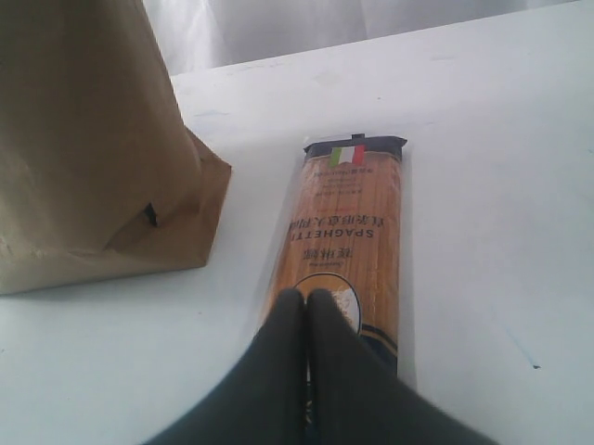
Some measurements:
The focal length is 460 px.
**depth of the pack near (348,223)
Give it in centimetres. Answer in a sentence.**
The camera is separated from the pack near (348,223) by 36.9 cm.

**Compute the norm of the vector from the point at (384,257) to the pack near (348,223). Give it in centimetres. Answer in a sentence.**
Between the point at (384,257) and the pack near (348,223), the distance is 4.6 cm.

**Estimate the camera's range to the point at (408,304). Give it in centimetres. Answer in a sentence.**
From the viewpoint of this photo, the point at (408,304) is 31.8 cm away.

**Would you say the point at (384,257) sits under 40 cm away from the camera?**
yes

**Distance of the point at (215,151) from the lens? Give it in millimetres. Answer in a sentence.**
The point at (215,151) sits 558 mm from the camera.

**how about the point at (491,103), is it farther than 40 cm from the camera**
yes

